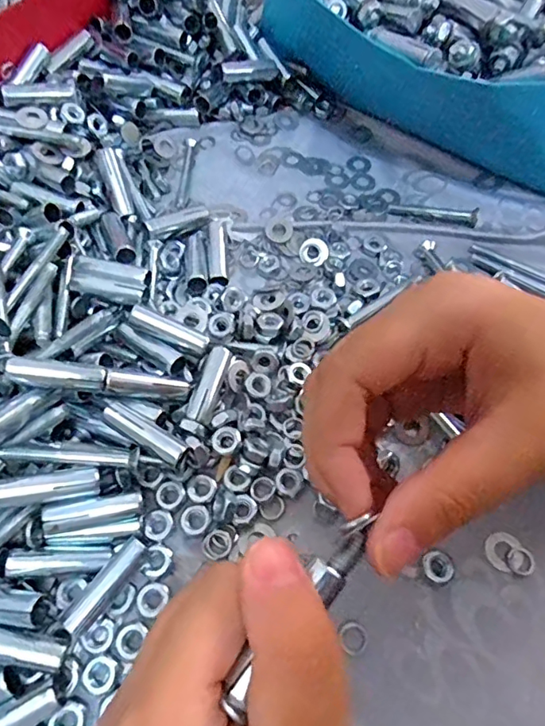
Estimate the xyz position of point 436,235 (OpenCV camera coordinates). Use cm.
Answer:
(10.0, -7.8, 31.0)

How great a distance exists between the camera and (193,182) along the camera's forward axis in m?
0.329

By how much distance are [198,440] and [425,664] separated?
0.419 ft

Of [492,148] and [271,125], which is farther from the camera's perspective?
[271,125]

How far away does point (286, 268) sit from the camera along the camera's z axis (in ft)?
0.981

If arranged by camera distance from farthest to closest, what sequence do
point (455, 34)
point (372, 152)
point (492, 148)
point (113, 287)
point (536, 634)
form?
point (372, 152), point (492, 148), point (455, 34), point (113, 287), point (536, 634)

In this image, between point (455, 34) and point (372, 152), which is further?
point (372, 152)

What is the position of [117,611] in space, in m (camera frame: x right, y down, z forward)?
(-0.062, 0.100, 0.204)

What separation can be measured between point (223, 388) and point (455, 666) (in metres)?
0.153

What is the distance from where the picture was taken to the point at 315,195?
1.083 ft

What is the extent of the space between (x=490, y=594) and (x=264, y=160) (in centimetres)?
28.7

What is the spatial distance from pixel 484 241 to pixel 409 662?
231 mm

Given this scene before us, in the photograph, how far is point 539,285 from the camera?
11.48 inches

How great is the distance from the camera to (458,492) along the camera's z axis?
0.136 meters

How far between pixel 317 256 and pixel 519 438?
186 millimetres

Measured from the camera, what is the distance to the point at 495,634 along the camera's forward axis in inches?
8.13

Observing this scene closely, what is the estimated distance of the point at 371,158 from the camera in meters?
0.350

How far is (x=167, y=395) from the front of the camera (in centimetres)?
23.7

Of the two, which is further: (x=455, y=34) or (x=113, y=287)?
(x=455, y=34)

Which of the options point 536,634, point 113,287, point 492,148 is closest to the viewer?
point 536,634

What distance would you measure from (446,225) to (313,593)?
0.254 m

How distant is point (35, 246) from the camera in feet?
0.876

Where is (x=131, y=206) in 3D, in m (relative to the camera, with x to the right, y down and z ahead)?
(-0.082, -0.091, 0.297)
